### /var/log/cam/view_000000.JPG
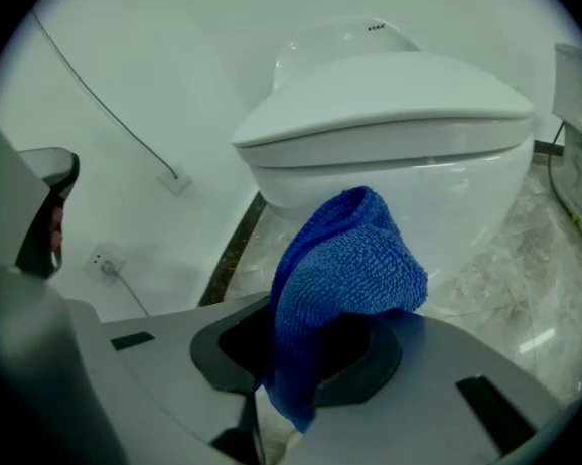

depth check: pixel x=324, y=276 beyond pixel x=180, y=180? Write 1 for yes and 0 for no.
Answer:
0
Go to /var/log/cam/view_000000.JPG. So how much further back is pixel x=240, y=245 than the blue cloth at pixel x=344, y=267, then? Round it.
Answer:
approximately 0.60 metres
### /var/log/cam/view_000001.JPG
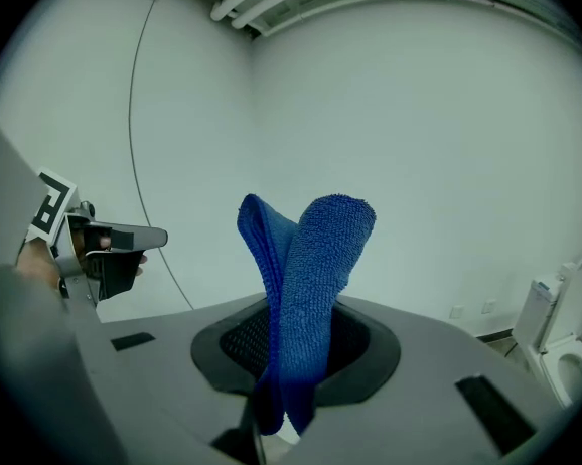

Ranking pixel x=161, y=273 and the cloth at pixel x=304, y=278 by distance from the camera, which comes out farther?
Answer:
pixel x=161, y=273
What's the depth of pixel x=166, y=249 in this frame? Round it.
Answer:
approximately 0.54 metres
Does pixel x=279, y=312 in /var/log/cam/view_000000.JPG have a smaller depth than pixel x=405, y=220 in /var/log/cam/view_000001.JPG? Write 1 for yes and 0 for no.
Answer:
1
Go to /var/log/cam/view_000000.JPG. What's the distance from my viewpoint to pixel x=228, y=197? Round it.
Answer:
approximately 0.64 metres
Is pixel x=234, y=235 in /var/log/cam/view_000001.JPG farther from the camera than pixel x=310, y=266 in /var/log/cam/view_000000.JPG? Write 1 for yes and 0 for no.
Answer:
1
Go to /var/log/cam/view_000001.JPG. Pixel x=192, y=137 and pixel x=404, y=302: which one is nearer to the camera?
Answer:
pixel x=192, y=137
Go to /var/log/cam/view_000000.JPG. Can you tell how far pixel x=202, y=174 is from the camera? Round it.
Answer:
approximately 0.53 metres
